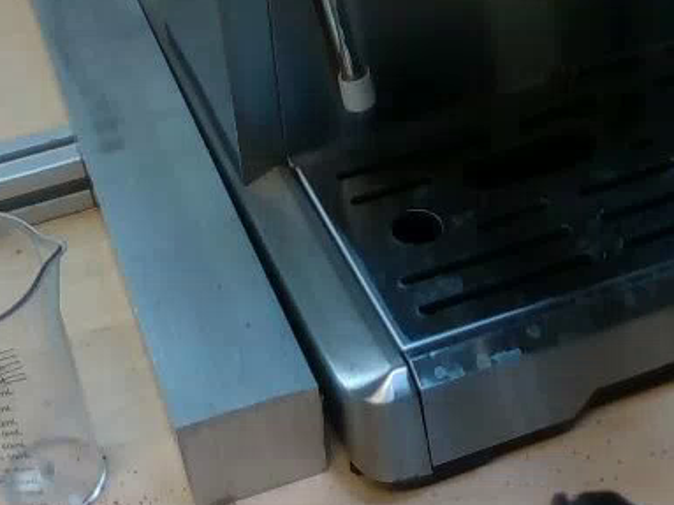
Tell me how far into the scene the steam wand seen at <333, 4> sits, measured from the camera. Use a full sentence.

The depth of the steam wand seen at <333, 4> is 39.4 cm.

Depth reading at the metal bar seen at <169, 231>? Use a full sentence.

The metal bar seen at <169, 231> is at a depth of 41.6 cm.

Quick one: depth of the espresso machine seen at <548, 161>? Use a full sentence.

The picture puts the espresso machine seen at <548, 161> at a depth of 42.8 cm.

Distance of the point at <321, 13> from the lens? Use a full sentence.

The range from the camera to the point at <321, 13> is 39.6 cm.

